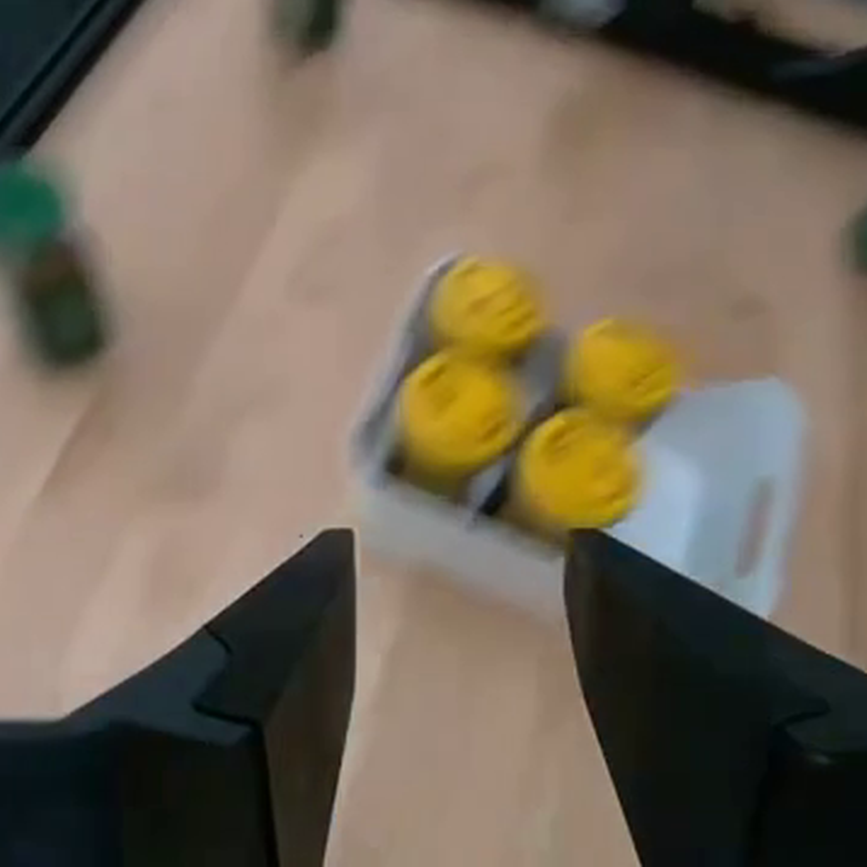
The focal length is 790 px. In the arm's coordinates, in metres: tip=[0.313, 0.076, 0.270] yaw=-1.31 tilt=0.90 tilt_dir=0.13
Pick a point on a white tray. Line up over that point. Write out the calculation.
White tray: at (710, 519)
Going straight down, the gripper lands at: (311, 799)
Offset right in the picture ≈ 0.203 m
Offset up in the picture ≈ 0.136 m
Picture right, in the arm's axes = (cos(yaw), sin(yaw)) = (cos(-1.31), sin(-1.31)) = (0.258, -0.966)
Picture up, in the arm's axes = (-sin(yaw), cos(yaw)) = (0.966, 0.258)
Move = offset right × picture right + offset up × picture up = 0.203 × (0.258, -0.966) + 0.136 × (0.966, 0.258) = (0.184, -0.161) m
Target = tip + move = (0.313, 0.076) + (0.184, -0.161) = (0.497, -0.085) m
Distance to move = √(0.184² + (-0.161)²) = 0.244 m
Lined up to begin with (within 0.02 m)? 0.244 ≥ 0.02, so no
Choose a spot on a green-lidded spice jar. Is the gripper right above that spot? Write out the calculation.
Green-lidded spice jar: at (10, 199)
Going straight down, the gripper lands at: (311, 799)
Offset right in the picture ≈ -0.148 m
Offset up in the picture ≈ 0.220 m
Picture right, in the arm's axes = (cos(yaw), sin(yaw)) = (cos(-1.31), sin(-1.31)) = (0.258, -0.966)
Picture up, in the arm's axes = (-sin(yaw), cos(yaw)) = (0.966, 0.258)
Move = offset right × picture right + offset up × picture up = -0.148 × (0.258, -0.966) + 0.220 × (0.966, 0.258) = (0.174, 0.200) m
Target = tip + move = (0.313, 0.076) + (0.174, 0.200) = (0.487, 0.276) m
Distance to move = √(0.174² + 0.200²) = 0.265 m
Lined up (within 0.02 m)? 0.265 ≥ 0.02, so no
